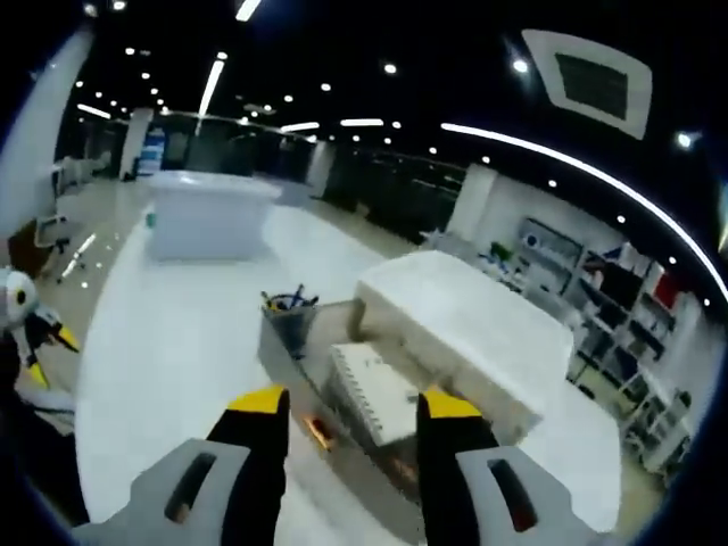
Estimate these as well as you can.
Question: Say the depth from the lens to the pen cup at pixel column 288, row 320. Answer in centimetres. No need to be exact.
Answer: 21 centimetres

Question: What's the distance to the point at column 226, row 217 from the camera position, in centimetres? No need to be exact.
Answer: 60 centimetres

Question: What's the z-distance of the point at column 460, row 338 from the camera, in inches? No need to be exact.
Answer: 7 inches

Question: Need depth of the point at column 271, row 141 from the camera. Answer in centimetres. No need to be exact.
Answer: 541 centimetres

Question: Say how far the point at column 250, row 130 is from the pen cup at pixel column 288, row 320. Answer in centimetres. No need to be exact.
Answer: 690 centimetres

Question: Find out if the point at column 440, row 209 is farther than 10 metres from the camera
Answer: nope

